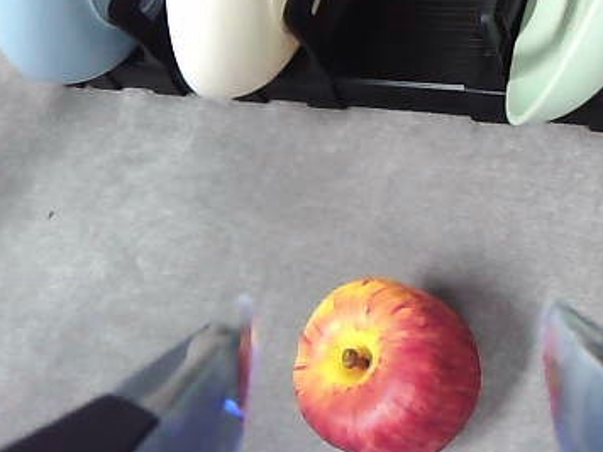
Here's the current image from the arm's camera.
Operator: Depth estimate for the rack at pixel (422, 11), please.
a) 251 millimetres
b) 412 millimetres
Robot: b
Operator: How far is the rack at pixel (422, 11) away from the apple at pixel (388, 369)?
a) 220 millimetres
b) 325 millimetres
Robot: a
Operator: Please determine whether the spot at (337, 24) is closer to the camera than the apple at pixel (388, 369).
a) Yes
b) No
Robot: b
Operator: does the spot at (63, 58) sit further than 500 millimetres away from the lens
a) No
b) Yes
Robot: a
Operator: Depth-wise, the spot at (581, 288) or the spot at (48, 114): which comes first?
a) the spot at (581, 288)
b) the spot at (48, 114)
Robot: a
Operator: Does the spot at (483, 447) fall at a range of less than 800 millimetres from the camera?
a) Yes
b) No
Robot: a
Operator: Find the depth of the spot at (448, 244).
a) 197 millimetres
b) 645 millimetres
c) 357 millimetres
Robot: c
